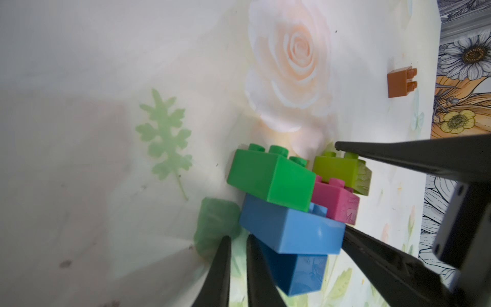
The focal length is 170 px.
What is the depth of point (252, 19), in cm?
10.2
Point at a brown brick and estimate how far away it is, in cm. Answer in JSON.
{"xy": [399, 82], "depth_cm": 23.6}
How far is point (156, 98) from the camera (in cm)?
7.5
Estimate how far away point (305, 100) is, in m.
0.136
